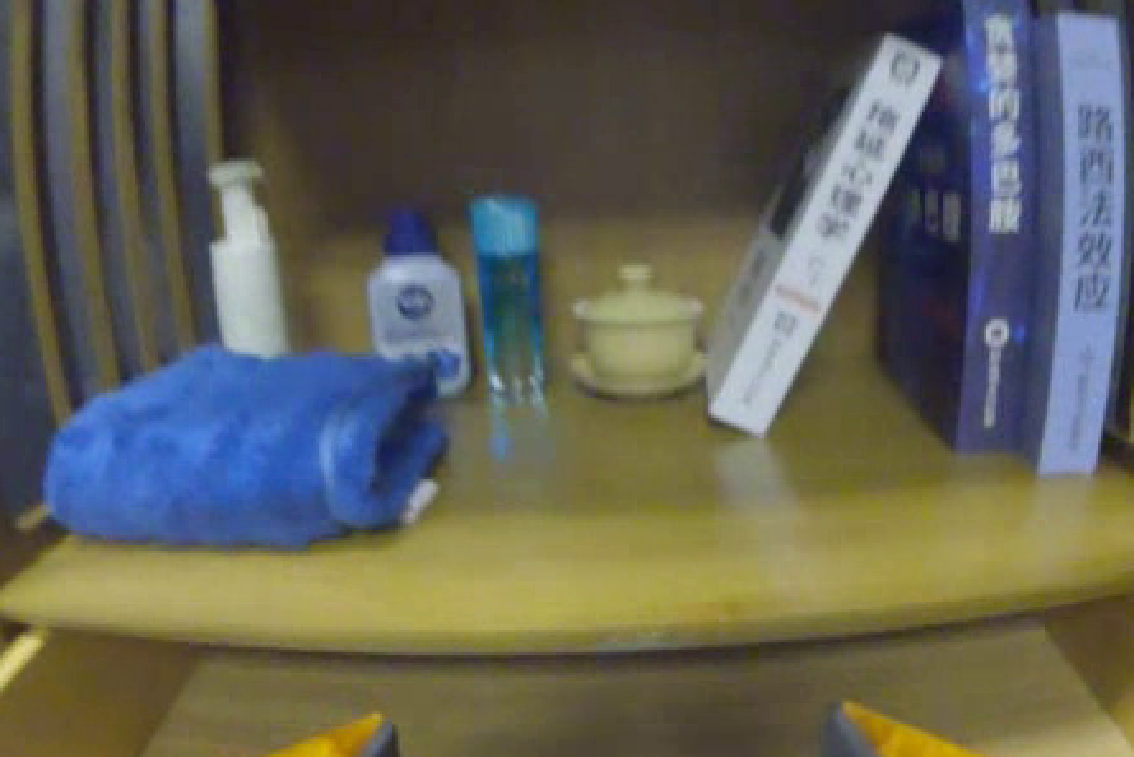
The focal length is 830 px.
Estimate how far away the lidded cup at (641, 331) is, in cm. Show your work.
Real span ≈ 7.9 cm
Edges: (572, 331), (702, 331)
Span in the image = 702 - 572 = 130 px
Depth = focal length * real span / span in the image = 830 * 7.9 / 130 = 50.4 cm
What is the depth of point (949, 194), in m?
0.40
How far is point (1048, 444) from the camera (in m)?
0.38
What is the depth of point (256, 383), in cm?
37.5
